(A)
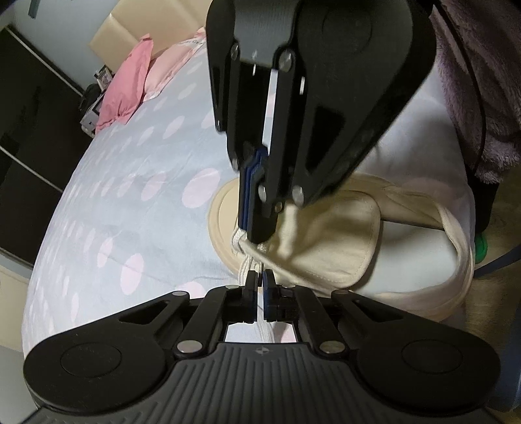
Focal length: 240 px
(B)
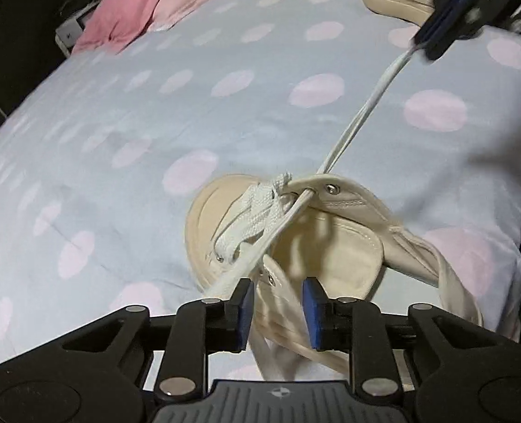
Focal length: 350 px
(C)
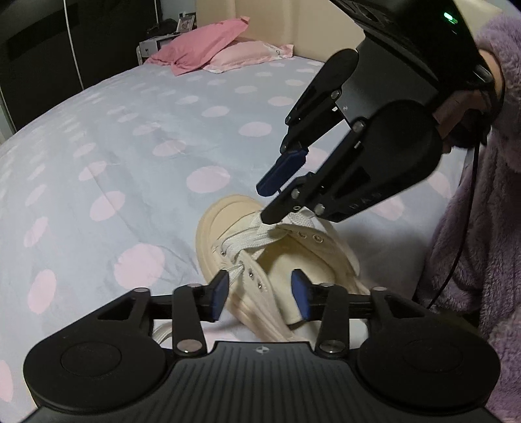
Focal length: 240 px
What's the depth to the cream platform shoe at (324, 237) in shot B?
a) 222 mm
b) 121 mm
a
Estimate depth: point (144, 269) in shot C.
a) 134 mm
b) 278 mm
b
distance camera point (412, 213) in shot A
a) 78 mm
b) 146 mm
b
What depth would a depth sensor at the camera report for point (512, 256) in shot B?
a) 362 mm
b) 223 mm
b
